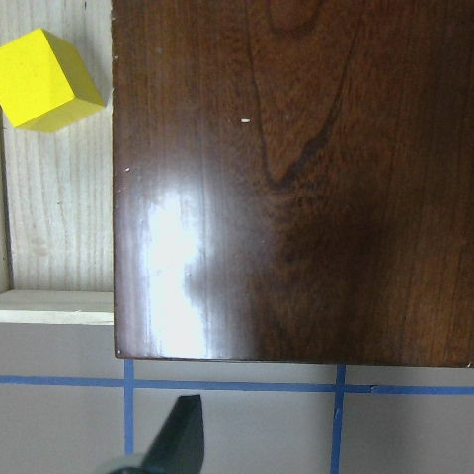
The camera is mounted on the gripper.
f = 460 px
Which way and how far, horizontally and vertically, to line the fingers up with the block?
To face the block head-on, the hand should translate 19.1 cm left and 14.7 cm up.
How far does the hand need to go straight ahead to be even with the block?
The remaining forward travel before the fingers are even with the block is 16.1 cm.
